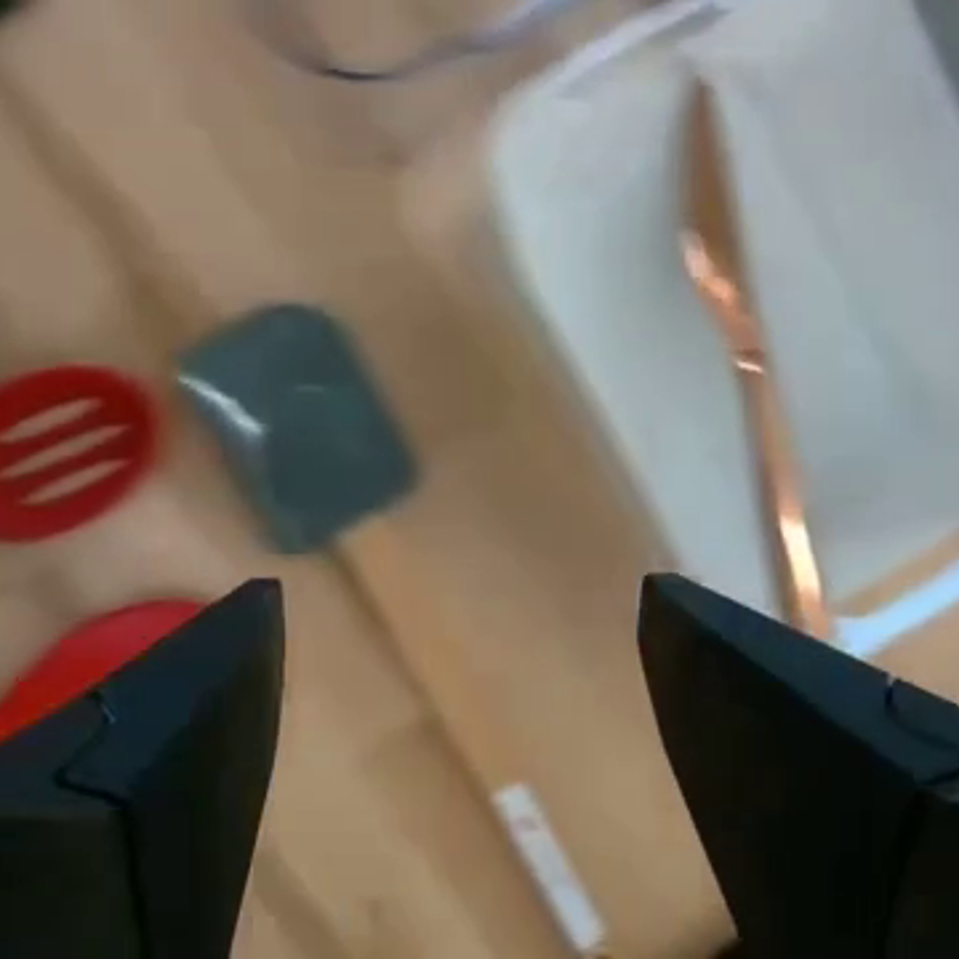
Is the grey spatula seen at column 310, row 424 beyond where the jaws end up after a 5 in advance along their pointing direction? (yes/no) Yes
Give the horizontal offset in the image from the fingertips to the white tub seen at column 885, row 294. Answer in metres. For the white tub seen at column 885, row 294: 0.173 m to the right.
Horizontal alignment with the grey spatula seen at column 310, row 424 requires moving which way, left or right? Left!
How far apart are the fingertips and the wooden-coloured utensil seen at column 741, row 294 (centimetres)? 23.3 cm, roughly.
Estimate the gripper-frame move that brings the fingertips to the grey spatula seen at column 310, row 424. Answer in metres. The hand-frame displacement from the fingertips to the grey spatula seen at column 310, row 424 is 0.043 m to the left, 0.039 m down and 0.206 m forward.
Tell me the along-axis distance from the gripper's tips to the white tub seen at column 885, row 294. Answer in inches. Roughly 9.2 in ahead of the tips.
